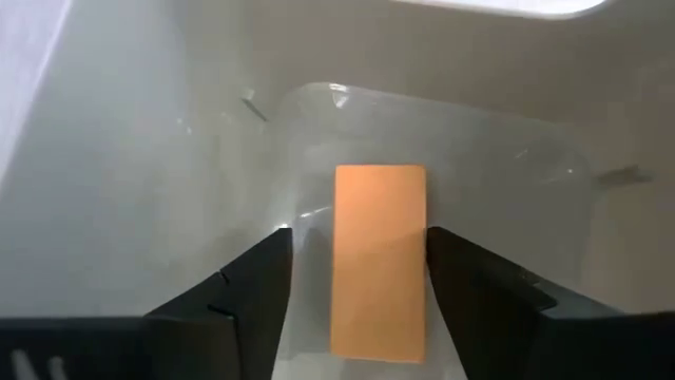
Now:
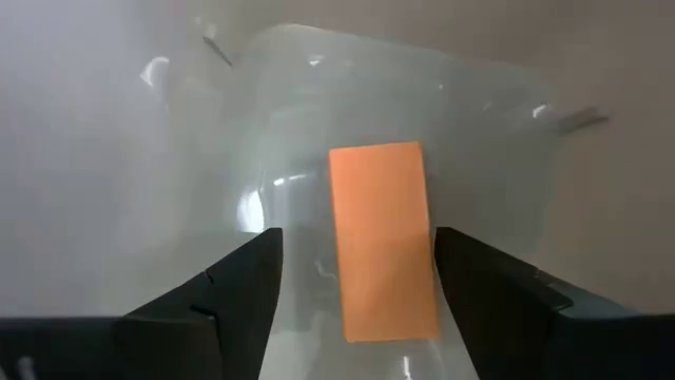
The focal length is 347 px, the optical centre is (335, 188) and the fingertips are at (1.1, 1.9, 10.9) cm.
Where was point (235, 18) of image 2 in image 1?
[271, 79]
